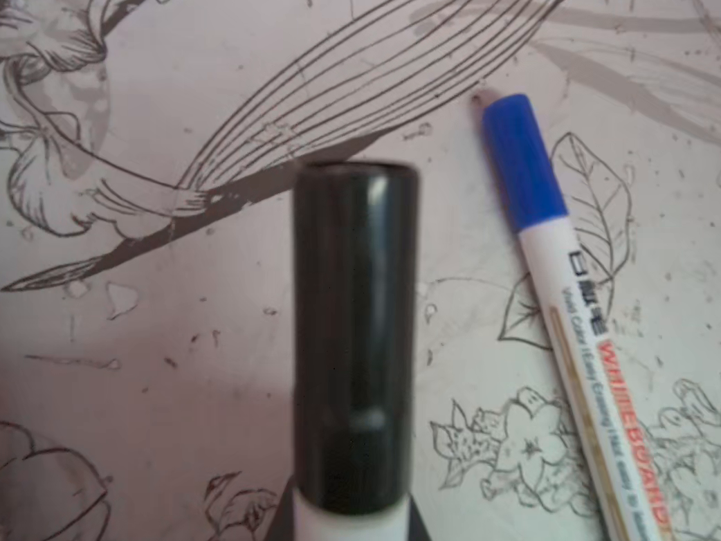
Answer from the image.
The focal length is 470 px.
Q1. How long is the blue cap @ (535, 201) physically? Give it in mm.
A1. Approximately 34 mm

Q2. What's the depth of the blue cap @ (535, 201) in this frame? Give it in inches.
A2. Approximately 4.9 in

